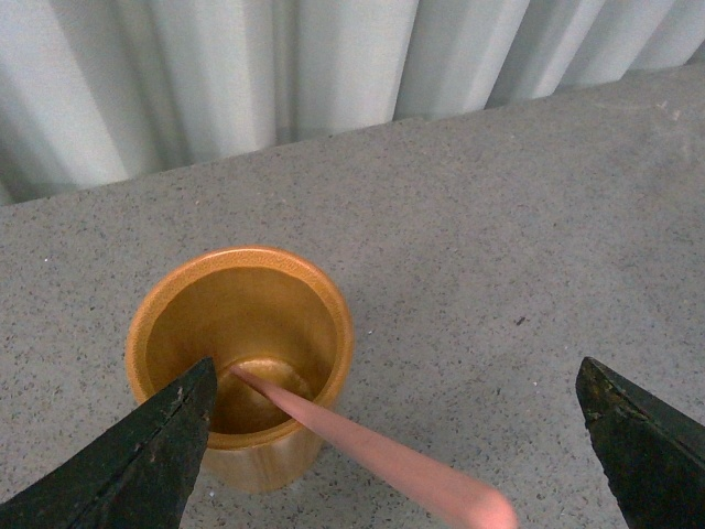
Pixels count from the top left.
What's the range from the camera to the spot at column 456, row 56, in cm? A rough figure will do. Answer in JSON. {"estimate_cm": 44}
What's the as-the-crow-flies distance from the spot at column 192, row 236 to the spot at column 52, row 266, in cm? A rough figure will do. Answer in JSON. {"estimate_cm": 10}
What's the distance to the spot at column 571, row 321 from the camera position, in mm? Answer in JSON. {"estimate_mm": 336}
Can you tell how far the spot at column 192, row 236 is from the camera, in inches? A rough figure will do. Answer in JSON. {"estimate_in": 13}
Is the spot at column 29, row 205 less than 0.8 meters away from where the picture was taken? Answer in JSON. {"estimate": true}
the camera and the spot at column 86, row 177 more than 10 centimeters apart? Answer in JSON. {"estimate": true}
